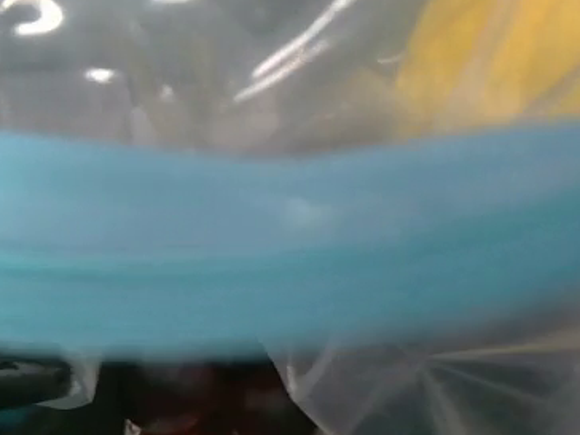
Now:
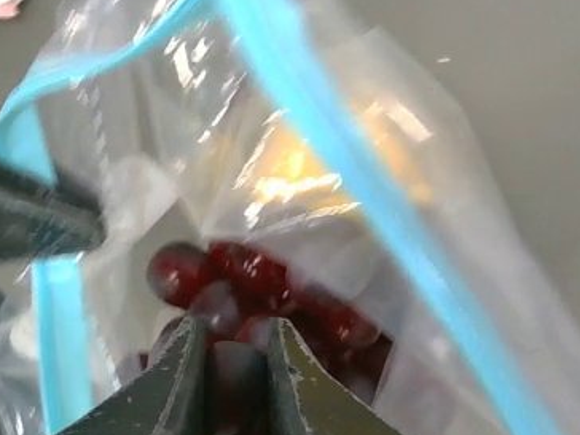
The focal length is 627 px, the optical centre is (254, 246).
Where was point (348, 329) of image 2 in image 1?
moved
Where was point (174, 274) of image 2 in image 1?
moved
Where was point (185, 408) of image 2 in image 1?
on the gripper
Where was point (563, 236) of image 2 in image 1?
out of view
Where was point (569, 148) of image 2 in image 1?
out of view
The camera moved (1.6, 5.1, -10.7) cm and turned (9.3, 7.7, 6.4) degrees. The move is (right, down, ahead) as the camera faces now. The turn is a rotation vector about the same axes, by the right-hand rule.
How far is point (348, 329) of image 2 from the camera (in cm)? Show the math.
In image 1: it moved, so can't triangulate
Depth by eye ≈ 17.8 cm
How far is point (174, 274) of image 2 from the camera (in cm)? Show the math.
In image 1: it moved, so can't triangulate
Depth by eye ≈ 18.9 cm
